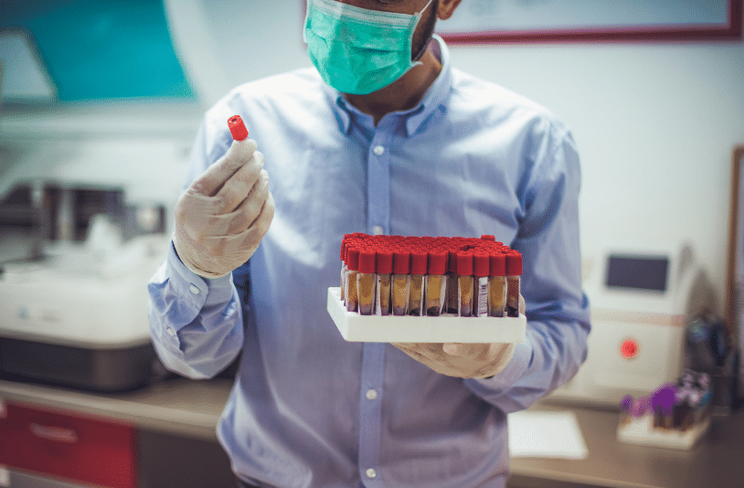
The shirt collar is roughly 6.5 inches across.
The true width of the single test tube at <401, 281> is 0.7 inches.
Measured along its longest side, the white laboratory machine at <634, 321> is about 13.7 inches.
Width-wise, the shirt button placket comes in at 1.2 inches.
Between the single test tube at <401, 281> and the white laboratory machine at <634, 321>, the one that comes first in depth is the single test tube.
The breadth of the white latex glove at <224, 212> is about 3.8 inches.
